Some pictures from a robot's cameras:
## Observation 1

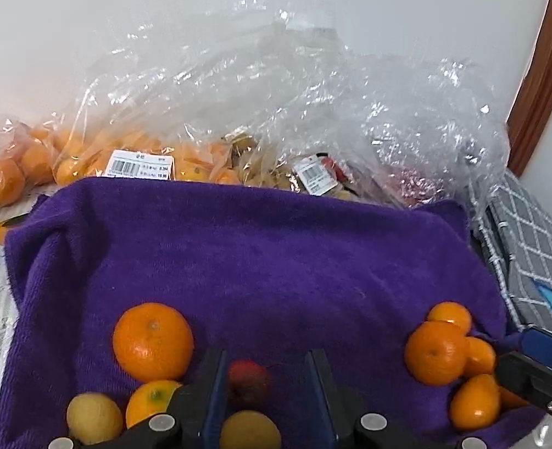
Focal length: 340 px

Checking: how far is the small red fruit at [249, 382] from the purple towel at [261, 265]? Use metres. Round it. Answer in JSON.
{"value_m": 0.10}
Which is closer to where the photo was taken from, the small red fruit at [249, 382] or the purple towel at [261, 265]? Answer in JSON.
{"value": "small red fruit"}
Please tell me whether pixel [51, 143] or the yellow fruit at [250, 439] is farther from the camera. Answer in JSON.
{"value": "pixel [51, 143]"}
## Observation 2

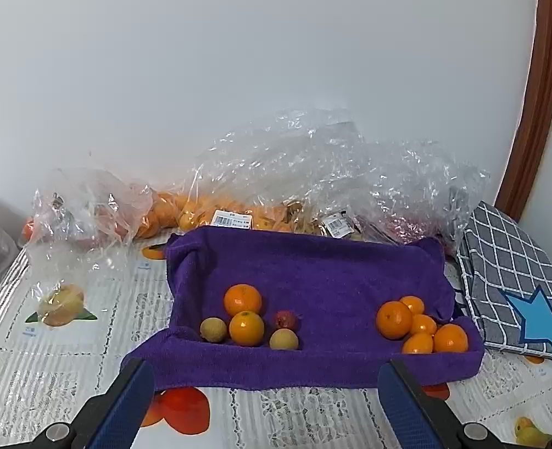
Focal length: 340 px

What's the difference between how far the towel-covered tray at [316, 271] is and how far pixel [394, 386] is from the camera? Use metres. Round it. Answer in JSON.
{"value_m": 0.35}
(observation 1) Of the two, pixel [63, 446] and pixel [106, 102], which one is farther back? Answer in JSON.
{"value": "pixel [106, 102]"}
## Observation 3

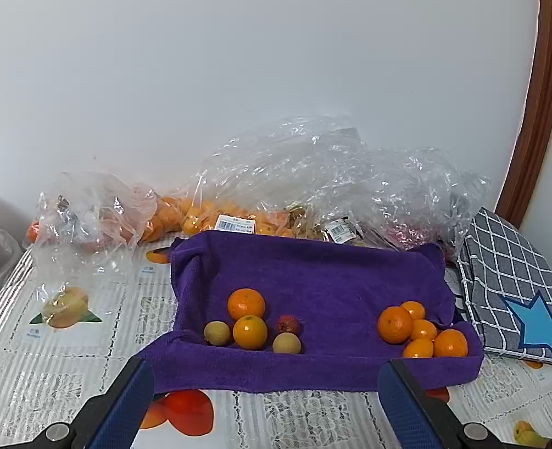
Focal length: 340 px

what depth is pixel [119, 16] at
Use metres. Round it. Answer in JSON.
{"value_m": 0.42}
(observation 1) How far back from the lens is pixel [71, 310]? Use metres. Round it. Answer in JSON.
{"value_m": 0.16}
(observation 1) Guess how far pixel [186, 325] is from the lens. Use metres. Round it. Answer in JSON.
{"value_m": 0.16}
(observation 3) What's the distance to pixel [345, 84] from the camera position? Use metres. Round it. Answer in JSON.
{"value_m": 0.54}
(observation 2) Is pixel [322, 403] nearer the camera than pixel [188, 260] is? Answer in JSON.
{"value": true}
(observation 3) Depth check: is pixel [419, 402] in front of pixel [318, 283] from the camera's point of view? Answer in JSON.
{"value": true}
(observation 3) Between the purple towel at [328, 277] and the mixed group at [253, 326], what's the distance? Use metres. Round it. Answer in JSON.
{"value_m": 0.17}
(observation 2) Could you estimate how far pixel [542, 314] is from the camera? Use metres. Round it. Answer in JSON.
{"value_m": 0.39}
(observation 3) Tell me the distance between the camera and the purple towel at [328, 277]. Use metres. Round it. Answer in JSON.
{"value_m": 0.45}
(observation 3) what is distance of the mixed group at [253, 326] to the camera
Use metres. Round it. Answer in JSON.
{"value_m": 0.31}
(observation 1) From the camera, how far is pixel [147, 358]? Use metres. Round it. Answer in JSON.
{"value_m": 0.13}
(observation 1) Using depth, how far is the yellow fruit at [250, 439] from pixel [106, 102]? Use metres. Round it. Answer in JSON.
{"value_m": 0.29}
